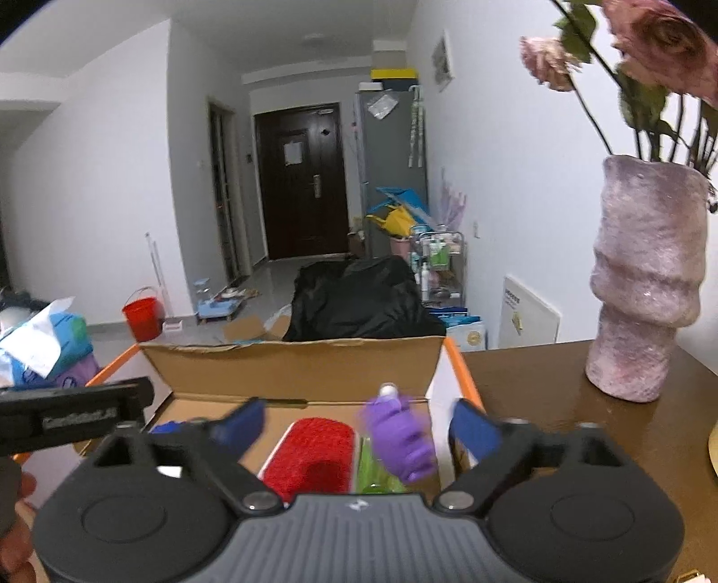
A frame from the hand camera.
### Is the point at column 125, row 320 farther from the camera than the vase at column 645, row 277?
Yes.

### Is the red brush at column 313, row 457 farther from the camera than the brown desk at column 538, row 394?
No.

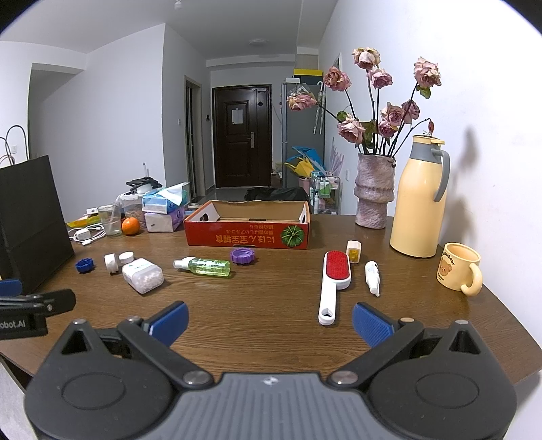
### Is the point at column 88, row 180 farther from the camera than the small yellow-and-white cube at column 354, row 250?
Yes.

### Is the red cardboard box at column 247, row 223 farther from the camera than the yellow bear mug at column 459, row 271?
Yes.

